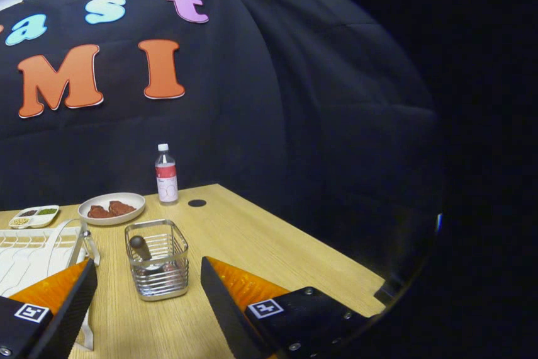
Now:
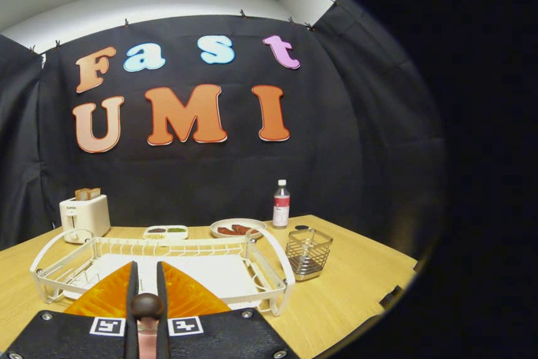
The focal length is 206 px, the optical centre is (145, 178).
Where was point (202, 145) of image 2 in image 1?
[76, 110]
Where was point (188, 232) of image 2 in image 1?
[57, 213]
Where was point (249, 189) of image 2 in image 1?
[135, 156]
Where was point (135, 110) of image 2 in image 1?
[10, 84]
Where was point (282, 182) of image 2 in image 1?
[163, 147]
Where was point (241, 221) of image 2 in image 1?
[121, 196]
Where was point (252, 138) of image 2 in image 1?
[136, 98]
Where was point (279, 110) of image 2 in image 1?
[171, 65]
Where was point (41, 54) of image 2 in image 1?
out of view
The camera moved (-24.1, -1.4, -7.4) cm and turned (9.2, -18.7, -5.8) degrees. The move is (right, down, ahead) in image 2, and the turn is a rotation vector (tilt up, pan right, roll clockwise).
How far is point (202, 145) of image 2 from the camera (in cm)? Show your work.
In image 1: (76, 110)
Lens distortion: too large to triangulate
Depth ≈ 85.8 cm
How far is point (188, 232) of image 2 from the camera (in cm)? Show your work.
In image 1: (57, 213)
Lens distortion: too large to triangulate
Depth ≈ 73.0 cm
